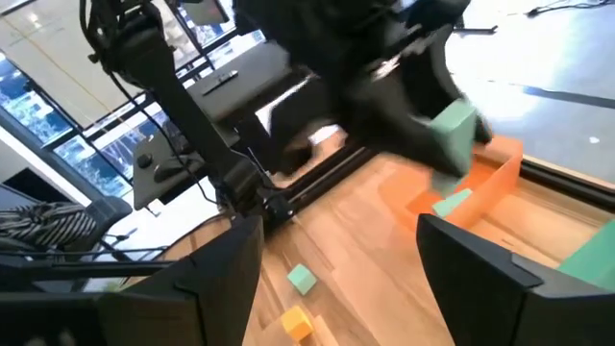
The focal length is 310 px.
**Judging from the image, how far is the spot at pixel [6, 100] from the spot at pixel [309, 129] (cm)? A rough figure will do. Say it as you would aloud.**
Three hundred eighty-two centimetres.

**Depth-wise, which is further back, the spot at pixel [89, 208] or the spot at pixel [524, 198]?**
The spot at pixel [89, 208].

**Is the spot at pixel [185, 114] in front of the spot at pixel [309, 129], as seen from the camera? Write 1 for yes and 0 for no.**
0

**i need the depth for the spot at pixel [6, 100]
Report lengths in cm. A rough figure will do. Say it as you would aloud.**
Two hundred seventy-six centimetres.

